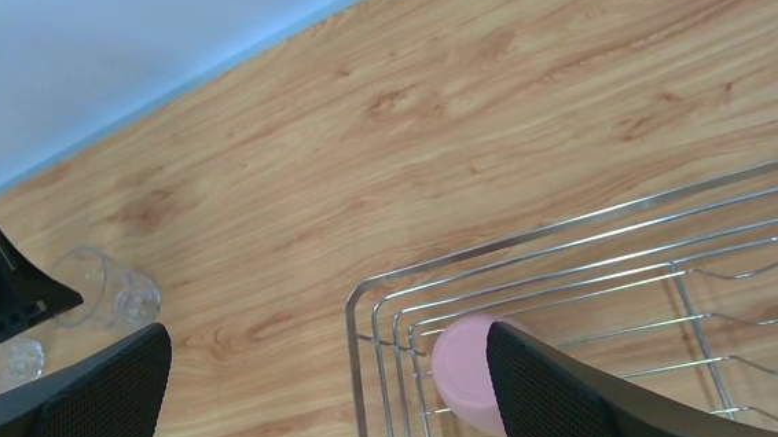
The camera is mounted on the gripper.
If x were measured rightward from the left edge, which of the dish rack at pixel <654, 289> and the image centre would have the higher x, the centre or the object? Answer: the object
As seen from the camera, a string stretched from the pink cup to the gripper would run in which direction, left or right? Answer: left
To open up the sideways distance to the pink cup, should the arm shift right or left as seen by the wrist camera? Answer: left
